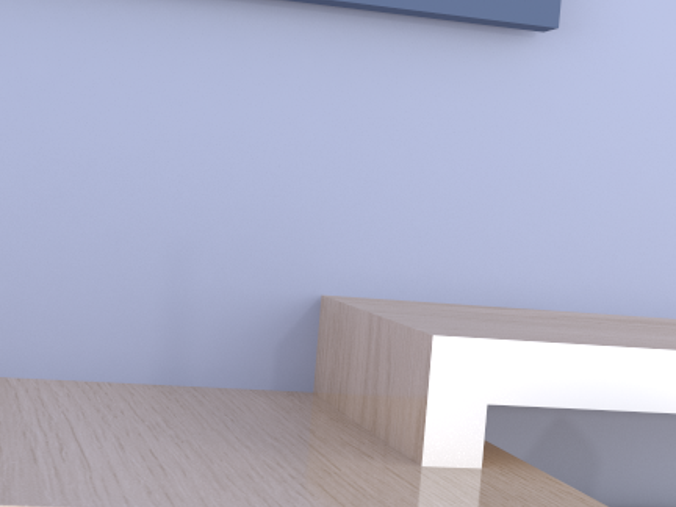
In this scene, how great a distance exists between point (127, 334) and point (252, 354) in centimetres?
15

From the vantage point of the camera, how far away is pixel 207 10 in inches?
65.9

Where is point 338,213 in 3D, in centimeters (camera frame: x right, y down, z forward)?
(0, -5, 173)

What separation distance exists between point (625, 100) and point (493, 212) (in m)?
0.23

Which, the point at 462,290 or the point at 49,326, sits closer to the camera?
the point at 49,326

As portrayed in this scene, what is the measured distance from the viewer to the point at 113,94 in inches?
65.1

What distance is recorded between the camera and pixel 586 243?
71.1 inches

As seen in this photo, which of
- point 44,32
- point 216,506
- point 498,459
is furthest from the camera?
point 44,32

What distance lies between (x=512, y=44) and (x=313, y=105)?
273mm

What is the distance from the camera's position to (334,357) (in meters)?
1.64

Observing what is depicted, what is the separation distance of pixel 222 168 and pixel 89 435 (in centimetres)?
48

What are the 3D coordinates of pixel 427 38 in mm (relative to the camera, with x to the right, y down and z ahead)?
(113, -270, 1741)

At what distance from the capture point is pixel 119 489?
3.55ft

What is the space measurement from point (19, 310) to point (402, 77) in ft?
1.80

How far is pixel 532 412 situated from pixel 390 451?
0.49m

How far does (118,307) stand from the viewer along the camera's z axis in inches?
65.6

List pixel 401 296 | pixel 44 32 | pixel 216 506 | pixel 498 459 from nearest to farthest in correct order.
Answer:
pixel 216 506
pixel 498 459
pixel 44 32
pixel 401 296

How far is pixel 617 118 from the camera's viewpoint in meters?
1.81

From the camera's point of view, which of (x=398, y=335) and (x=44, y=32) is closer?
(x=398, y=335)

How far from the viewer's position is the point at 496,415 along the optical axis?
5.87 feet

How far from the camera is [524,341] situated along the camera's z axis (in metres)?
1.30

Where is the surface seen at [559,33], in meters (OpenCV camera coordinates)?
(0.29, -0.28, 1.78)

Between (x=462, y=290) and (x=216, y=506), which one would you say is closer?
(x=216, y=506)
